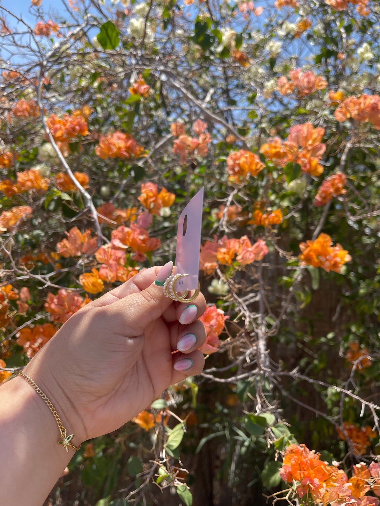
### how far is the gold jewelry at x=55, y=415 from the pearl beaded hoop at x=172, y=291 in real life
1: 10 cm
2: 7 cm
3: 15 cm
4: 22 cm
1: 10 cm

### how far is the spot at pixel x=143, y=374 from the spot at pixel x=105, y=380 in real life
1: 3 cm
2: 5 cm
2: 5 cm

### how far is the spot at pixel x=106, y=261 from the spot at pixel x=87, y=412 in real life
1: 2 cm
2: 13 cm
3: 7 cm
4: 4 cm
2: 13 cm

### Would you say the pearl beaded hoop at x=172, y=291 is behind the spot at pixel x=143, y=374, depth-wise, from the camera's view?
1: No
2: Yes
1: No

